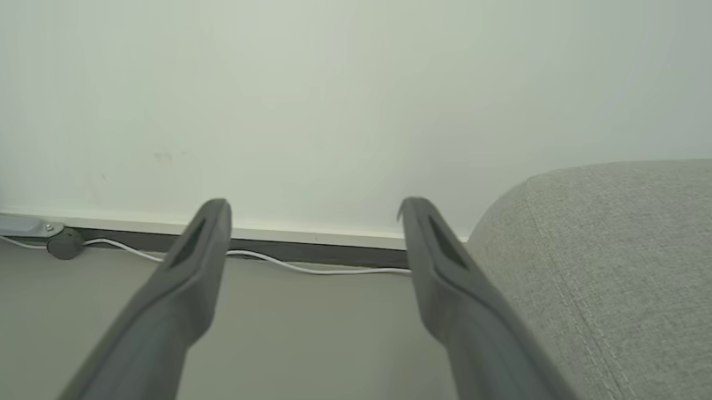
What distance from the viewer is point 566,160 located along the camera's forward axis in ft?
2.041

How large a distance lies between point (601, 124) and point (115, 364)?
25.48 inches

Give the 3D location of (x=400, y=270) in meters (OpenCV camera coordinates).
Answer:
(0.071, 0.113, 0.724)

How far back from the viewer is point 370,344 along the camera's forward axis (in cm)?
61.3

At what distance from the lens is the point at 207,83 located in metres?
0.606

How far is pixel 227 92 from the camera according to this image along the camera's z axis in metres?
0.611

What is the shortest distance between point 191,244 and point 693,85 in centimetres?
65.9

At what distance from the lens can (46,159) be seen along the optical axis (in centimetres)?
69.7

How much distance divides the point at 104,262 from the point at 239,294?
0.281 meters

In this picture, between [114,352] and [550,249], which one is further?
[550,249]

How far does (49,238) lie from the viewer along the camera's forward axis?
738 mm

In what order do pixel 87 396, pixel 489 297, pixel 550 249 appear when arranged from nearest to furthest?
pixel 87 396 < pixel 489 297 < pixel 550 249

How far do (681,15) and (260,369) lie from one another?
2.178ft

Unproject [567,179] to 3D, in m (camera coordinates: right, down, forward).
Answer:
(0.161, -0.016, 0.350)

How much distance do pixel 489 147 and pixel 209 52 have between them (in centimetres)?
41.3

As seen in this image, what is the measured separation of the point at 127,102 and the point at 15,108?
8.39 inches

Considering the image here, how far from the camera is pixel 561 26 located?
1.749ft

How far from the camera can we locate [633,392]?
0.199 metres

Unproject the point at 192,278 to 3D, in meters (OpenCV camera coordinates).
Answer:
(-0.032, 0.016, 0.083)

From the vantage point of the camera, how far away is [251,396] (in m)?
0.542

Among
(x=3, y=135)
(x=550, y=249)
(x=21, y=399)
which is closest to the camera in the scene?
(x=550, y=249)

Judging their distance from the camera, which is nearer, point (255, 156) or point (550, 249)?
point (550, 249)

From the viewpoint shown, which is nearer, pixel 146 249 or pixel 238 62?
pixel 238 62
